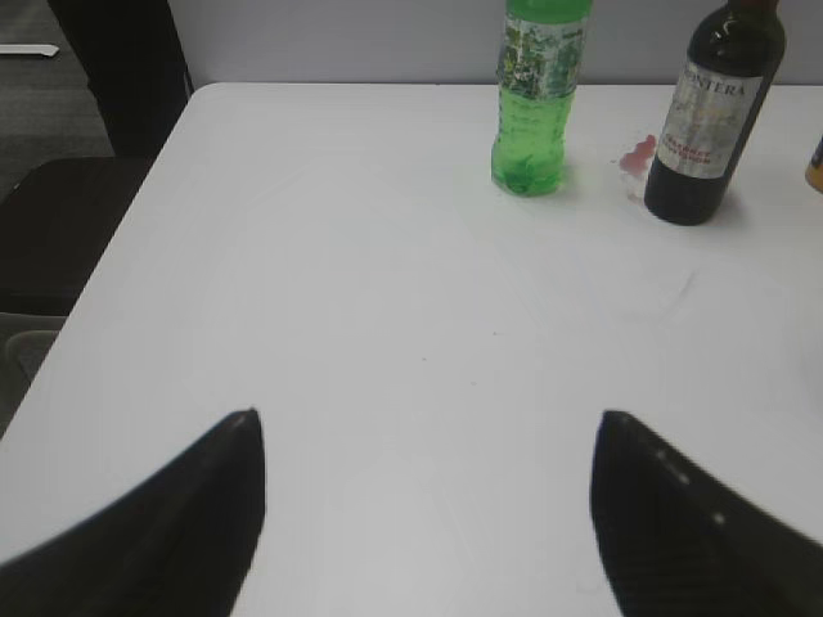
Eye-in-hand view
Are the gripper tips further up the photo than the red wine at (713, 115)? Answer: no
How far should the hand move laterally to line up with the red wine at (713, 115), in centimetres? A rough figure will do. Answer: 19 cm right
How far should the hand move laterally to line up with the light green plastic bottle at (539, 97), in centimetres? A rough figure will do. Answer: 8 cm right
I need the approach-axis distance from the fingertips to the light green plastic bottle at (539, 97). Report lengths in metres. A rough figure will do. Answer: around 0.37 m
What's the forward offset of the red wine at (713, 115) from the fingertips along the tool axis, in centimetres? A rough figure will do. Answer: around 34 cm
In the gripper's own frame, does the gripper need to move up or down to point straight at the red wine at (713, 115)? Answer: up
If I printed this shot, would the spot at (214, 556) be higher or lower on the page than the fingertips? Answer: lower
